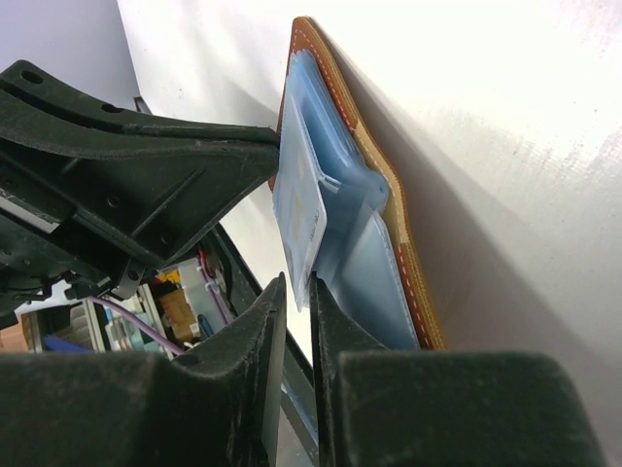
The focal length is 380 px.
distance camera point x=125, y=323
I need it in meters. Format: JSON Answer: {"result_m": 2.369}
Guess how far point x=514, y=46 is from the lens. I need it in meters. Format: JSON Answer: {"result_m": 0.081}
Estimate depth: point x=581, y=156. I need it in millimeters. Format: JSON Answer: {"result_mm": 77}
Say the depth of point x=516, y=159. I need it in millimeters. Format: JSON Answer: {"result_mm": 89}
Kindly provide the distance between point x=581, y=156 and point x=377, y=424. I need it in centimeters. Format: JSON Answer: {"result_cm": 7.5}
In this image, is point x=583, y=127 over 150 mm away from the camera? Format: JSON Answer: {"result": false}
